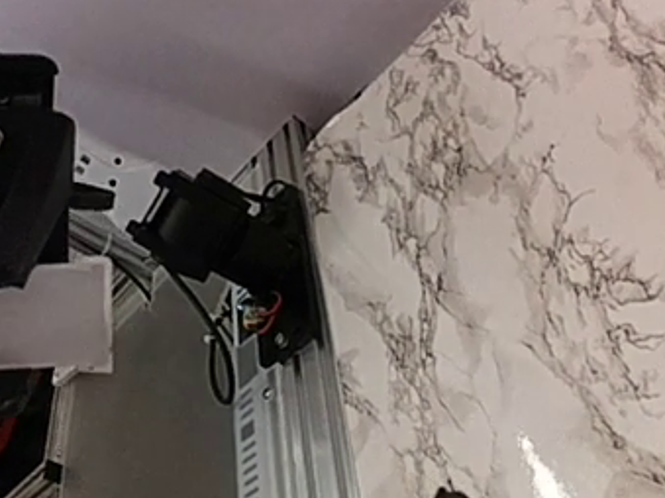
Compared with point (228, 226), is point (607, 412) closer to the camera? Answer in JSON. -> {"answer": true}
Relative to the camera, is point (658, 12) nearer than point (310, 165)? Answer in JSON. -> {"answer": true}
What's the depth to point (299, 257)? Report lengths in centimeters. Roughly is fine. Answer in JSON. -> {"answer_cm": 61}
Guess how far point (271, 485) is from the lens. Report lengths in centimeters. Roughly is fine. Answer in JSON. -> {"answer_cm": 51}
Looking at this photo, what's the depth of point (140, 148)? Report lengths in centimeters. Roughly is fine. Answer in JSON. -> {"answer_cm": 76}
